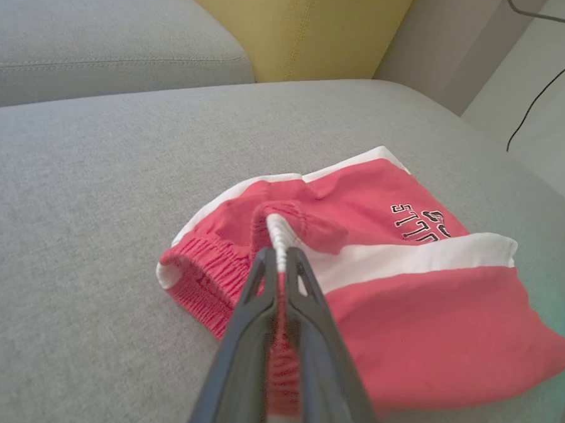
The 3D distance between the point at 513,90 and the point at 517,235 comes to twenty-five inches.
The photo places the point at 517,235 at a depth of fourteen inches.
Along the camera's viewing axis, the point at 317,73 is twenty-six inches out.
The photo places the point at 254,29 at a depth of twenty-five inches.
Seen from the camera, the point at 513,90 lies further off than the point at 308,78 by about five inches.
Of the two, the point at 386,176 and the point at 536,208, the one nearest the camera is the point at 386,176.
